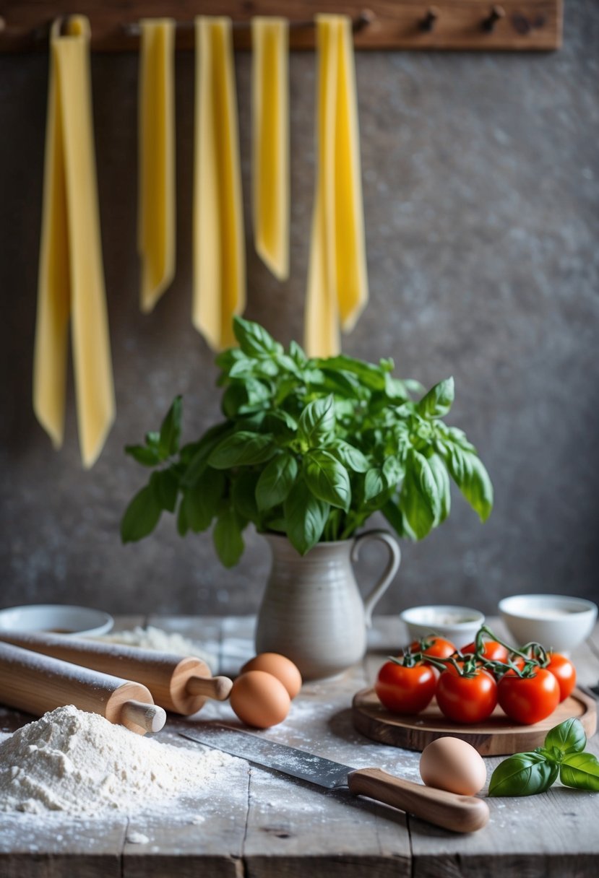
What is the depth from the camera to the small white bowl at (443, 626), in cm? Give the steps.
Edge pixels: (400, 615), (481, 627)
Real size parallel to the image plane: about 12.9 cm
Apparent size = sqrt((481 - 400)^2 + (627 - 615)^2) = 82 px
Focal length: about 920 px
Depth = focal length * real size / apparent size = 920 * 12.9 / 82 = 144.7 cm
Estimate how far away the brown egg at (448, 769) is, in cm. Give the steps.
Edge pixels: (419, 767), (486, 767)
Real size parallel to the image plane: about 6.8 cm
Apparent size = 486 - 419 = 67 px
Depth = focal length * real size / apparent size = 920 * 6.8 / 67 = 93.4 cm
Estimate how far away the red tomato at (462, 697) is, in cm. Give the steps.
Edge pixels: (435, 693), (497, 693)
Real size parallel to the image plane: about 7.4 cm
Apparent size = 497 - 435 = 62 px
Depth = focal length * real size / apparent size = 920 * 7.4 / 62 = 109.8 cm
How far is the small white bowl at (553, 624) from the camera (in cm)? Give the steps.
Edge pixels: (498, 607), (595, 623)
Real size parallel to the image plane: about 15.2 cm
Apparent size = sqrt((595 - 498)^2 + (623 - 607)^2) = 98 px
Depth = focal length * real size / apparent size = 920 * 15.2 / 98 = 142.7 cm
